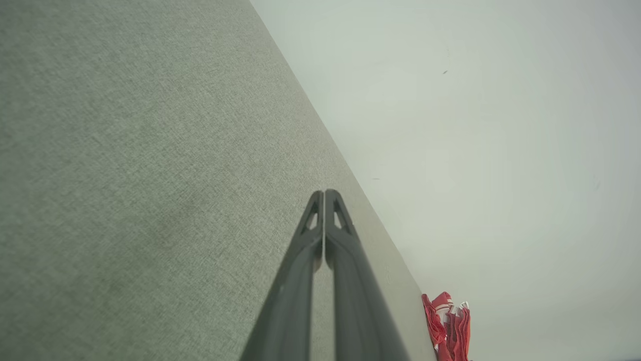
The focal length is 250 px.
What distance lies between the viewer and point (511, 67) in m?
0.49

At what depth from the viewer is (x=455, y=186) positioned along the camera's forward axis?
66.3 centimetres

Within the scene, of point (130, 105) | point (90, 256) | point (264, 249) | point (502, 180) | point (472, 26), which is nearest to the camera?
point (90, 256)

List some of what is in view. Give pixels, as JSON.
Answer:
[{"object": "garment", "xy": [447, 326]}]

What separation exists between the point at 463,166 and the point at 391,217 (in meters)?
0.24

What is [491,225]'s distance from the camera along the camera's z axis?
28.17 inches

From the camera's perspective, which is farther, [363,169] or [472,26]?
[363,169]

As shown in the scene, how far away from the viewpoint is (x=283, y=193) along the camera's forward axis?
0.28m

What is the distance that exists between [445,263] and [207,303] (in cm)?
84.0

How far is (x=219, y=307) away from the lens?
165mm

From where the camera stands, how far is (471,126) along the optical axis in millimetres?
580

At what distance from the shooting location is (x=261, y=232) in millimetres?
225

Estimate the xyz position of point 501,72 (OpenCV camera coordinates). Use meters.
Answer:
(0.385, -0.252, 0.505)

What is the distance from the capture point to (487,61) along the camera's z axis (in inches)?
20.06

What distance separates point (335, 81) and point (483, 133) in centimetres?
38.0

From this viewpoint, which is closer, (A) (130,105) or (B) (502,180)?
(A) (130,105)

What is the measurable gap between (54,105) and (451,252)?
913mm

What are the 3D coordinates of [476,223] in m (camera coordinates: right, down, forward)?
(0.464, 0.099, 0.718)
